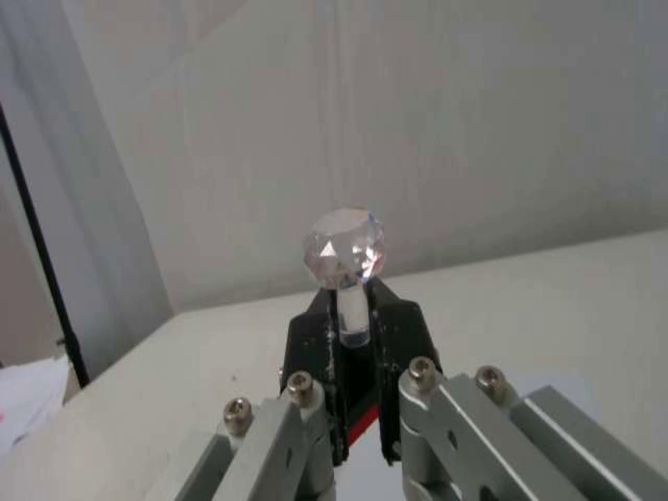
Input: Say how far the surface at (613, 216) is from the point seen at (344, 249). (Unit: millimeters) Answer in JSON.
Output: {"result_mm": 480}
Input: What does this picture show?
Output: A robot gripper with black fingertips holds a clear, faceted, crystal-like object by its stem above a pale table.
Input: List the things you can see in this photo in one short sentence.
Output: There is a two-fingered gripper with screws, a clear faceted object with a stem, a pale tabletop, a grey backdrop, a thin black pole and some white paper or cloth at the left.
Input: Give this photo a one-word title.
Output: Grip
